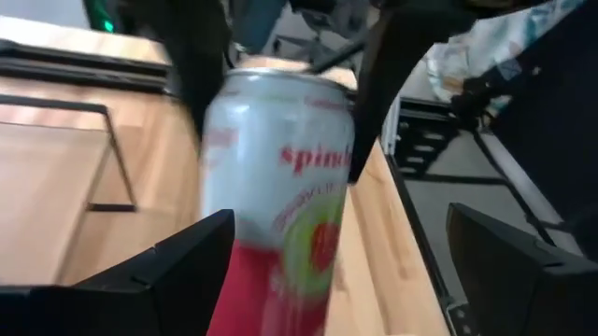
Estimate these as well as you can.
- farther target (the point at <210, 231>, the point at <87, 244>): the point at <87, 244>
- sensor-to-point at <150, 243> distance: 39.0 centimetres
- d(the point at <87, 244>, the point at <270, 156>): 37.3 centimetres
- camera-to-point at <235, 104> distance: 11.8 centimetres
